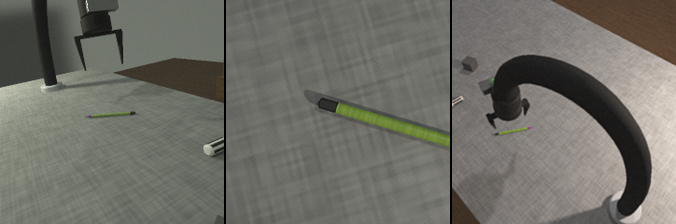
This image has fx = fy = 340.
Camera-to-pen near (404, 127) range? ~8.9 inches
Camera-to-surface at (416, 25) range? ~9.3 inches
Camera-to-surface at (436, 31) range? ~9.2 inches
Camera-to-surface at (314, 181) range? ~9.5 inches
Camera-to-surface at (249, 104) range? ~9.8 inches
Camera-to-surface at (228, 52) range? ~10.0 inches
What's the camera's distance to the surface at (384, 213)? ~9.1 inches
